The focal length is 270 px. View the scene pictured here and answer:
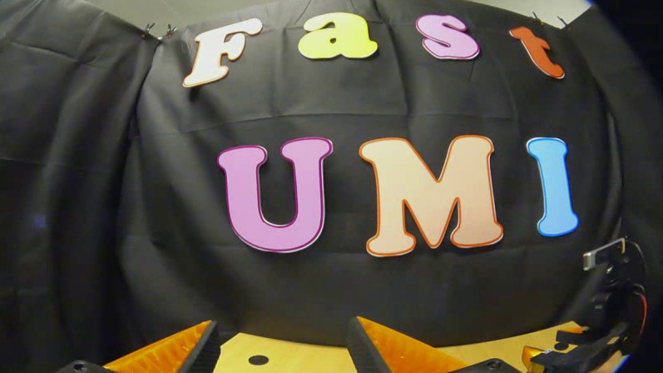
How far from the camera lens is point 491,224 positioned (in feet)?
1.772

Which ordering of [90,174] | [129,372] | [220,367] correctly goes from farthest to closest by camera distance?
1. [90,174]
2. [220,367]
3. [129,372]

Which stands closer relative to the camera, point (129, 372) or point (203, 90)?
point (129, 372)

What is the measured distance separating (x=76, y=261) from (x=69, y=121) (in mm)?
487

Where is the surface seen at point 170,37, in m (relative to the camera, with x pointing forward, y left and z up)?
(0.874, 0.682, 0.814)

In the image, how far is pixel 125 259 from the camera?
62.6 centimetres

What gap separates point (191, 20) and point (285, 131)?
99.9 cm

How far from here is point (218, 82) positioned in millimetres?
731

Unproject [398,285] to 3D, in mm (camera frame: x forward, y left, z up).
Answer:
(576, -166, -260)

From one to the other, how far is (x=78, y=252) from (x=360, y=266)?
793 mm

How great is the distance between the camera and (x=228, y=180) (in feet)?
2.137

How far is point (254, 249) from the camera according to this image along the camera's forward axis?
631 millimetres

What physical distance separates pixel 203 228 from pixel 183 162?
0.231 m

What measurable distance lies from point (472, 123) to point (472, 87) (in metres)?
0.125

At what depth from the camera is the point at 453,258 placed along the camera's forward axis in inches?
21.79

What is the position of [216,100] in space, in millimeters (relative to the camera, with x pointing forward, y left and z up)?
(713, 334, 305)

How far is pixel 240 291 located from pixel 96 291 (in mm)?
473

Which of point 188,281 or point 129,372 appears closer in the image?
point 129,372

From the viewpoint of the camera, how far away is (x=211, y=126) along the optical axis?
697mm

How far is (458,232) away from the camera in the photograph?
55.5cm

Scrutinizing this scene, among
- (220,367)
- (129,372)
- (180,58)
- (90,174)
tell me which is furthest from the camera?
(180,58)

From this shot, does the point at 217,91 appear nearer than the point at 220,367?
No

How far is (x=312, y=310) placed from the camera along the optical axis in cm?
61.0
